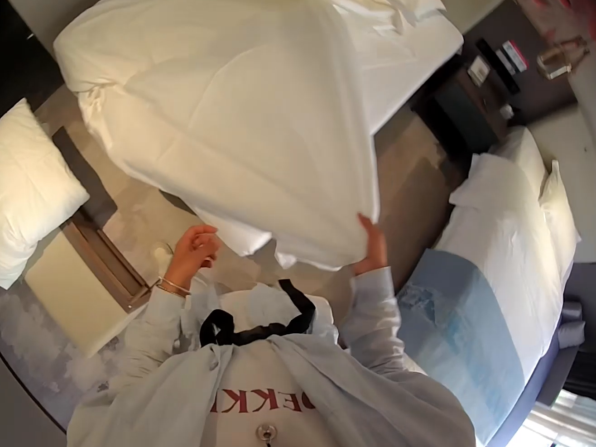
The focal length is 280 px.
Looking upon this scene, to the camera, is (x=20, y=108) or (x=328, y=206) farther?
(x=20, y=108)

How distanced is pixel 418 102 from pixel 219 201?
1.77m

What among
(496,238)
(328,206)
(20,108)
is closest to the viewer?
(328,206)

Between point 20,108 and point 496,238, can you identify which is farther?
point 496,238

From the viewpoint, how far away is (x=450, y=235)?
3.876 ft

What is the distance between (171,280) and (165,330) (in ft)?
0.26

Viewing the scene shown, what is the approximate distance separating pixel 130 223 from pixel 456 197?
1707mm

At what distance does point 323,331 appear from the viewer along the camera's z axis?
1.612ft

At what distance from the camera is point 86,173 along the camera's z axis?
3.815 ft

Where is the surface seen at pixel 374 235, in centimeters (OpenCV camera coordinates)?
(13.9, 2.1, 49.0)

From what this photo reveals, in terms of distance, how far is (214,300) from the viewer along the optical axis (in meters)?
0.57

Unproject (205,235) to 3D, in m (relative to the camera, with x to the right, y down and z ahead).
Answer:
(-0.167, 0.022, 0.481)

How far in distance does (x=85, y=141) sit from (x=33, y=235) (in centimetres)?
76.4

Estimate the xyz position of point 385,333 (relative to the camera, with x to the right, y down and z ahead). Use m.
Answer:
(0.149, 0.175, 0.415)

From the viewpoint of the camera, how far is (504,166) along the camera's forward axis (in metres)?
1.24

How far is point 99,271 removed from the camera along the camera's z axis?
0.88 m

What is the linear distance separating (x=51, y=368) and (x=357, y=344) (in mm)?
1685

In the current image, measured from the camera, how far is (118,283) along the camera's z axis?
35.46 inches

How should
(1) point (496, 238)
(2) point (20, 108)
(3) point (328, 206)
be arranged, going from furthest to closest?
1. (1) point (496, 238)
2. (2) point (20, 108)
3. (3) point (328, 206)

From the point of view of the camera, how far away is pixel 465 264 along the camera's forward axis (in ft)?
3.41

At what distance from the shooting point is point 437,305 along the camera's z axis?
97.6 cm

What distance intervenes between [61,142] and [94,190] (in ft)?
1.39
